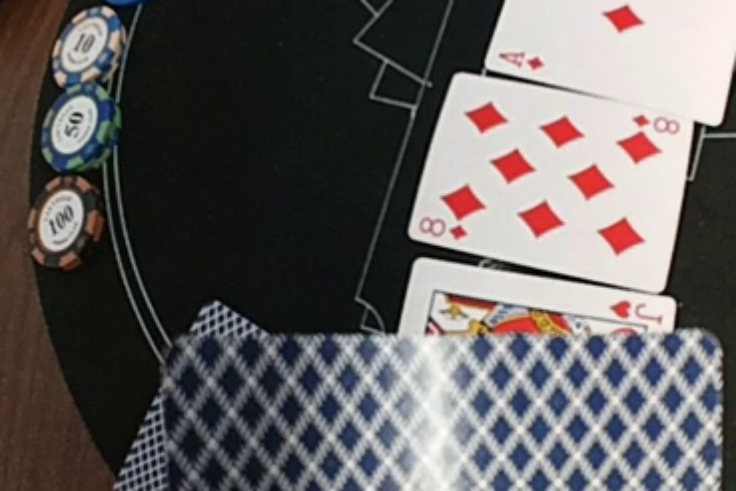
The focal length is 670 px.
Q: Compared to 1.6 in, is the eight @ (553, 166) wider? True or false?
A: true
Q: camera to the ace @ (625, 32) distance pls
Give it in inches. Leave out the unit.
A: 9.0
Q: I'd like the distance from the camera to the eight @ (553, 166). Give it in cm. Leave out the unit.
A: 21.8
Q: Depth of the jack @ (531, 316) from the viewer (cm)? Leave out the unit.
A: 20.6
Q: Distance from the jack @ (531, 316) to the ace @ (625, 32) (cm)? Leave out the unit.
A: 10.4
